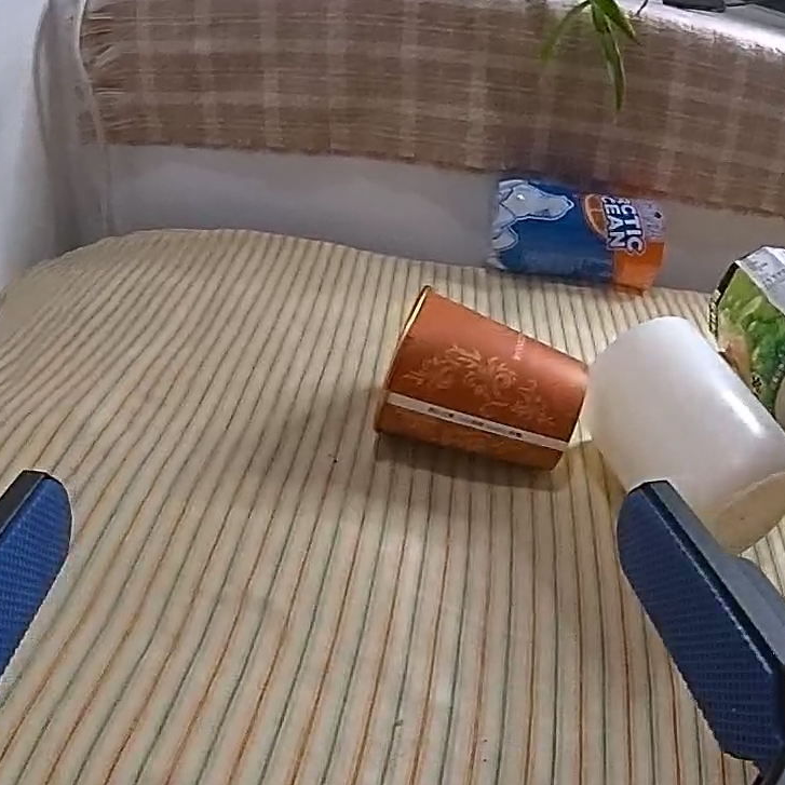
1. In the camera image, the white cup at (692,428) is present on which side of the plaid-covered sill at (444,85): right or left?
right
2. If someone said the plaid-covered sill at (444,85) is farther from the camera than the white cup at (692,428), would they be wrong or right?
right
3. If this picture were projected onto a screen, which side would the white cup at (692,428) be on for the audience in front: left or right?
right
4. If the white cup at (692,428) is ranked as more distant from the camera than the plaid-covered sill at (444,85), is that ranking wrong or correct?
wrong
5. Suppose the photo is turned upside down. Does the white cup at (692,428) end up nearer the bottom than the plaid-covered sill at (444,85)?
no
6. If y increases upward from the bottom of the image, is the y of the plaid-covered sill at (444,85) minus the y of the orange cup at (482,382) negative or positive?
positive
